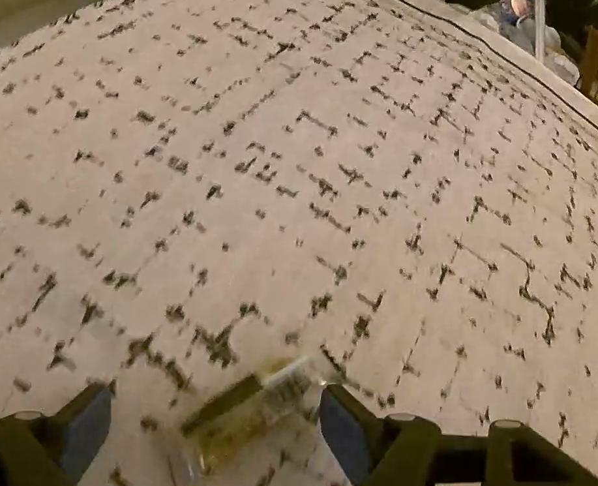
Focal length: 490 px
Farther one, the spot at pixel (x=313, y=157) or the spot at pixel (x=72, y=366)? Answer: The spot at pixel (x=313, y=157).
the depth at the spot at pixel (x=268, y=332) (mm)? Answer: 179 millimetres.
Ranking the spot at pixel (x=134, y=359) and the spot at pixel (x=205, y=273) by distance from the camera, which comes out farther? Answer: The spot at pixel (x=205, y=273).
